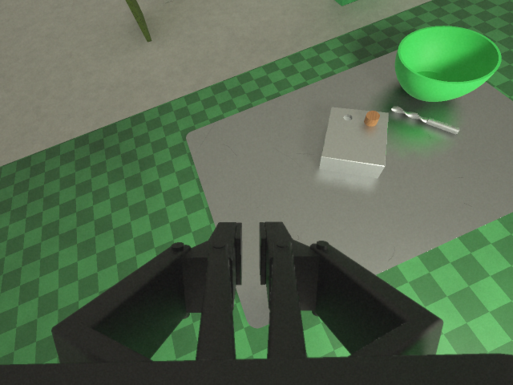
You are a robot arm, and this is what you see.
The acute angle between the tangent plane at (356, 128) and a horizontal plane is 0 deg.
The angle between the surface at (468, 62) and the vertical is 29 deg.
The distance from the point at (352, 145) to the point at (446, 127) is 5 in.
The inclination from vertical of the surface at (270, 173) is 90 deg.
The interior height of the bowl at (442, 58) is 2 in.
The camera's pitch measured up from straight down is 28 deg.
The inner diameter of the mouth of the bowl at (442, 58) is 4 in.
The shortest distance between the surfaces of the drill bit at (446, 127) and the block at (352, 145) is 1 in.
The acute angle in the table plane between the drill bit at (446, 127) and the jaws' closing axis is 38 deg.
